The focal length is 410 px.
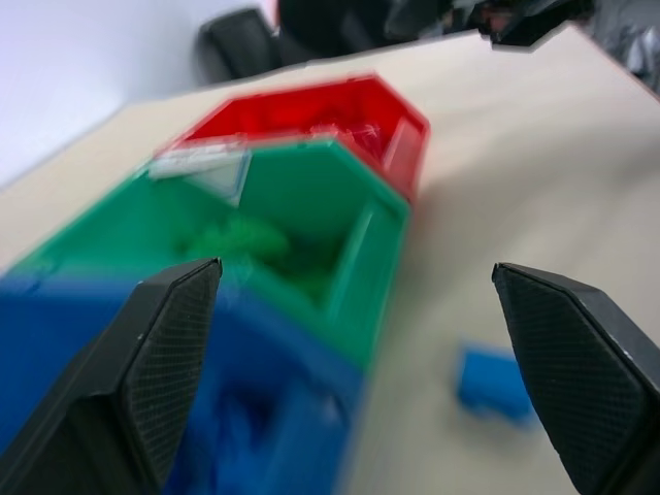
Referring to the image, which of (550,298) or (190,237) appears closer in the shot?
(550,298)

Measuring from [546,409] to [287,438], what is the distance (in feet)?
0.266

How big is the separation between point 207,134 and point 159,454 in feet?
0.989

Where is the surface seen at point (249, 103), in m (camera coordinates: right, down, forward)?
(-0.071, -0.128, 0.356)

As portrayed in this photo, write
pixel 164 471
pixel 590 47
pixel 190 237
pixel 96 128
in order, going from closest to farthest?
pixel 164 471 < pixel 190 237 < pixel 590 47 < pixel 96 128

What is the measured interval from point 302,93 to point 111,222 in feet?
0.624

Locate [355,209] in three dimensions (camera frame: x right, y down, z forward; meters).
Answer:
(0.015, -0.023, 0.243)

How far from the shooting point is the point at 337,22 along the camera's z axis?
0.871 metres

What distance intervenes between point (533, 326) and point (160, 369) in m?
0.073

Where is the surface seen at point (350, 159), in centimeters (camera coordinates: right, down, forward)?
(1.2, -5.0, 22.9)

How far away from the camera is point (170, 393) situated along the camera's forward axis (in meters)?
0.070

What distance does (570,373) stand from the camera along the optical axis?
0.071m

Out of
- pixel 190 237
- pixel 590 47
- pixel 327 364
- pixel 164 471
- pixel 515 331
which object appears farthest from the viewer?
pixel 590 47

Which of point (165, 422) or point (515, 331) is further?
point (515, 331)

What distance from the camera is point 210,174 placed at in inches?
10.40

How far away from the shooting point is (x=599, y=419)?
64 mm

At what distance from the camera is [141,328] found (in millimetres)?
64

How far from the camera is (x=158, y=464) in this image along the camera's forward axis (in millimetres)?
65

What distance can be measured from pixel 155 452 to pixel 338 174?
0.624 ft

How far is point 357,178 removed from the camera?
233 mm

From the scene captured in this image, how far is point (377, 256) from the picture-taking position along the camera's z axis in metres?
0.206

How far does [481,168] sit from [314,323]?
224mm

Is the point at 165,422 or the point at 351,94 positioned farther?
the point at 351,94
